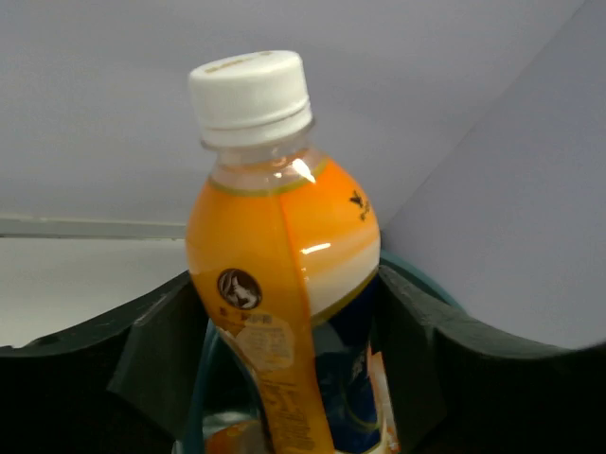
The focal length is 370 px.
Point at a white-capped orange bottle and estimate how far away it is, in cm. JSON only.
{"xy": [282, 231], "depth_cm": 10.4}
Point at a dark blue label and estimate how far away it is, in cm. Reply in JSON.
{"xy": [342, 336], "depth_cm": 11.4}
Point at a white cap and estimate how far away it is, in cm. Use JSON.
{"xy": [249, 98], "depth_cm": 9.7}
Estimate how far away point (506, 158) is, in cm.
50.5
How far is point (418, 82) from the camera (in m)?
0.47
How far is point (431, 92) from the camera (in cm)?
48.4
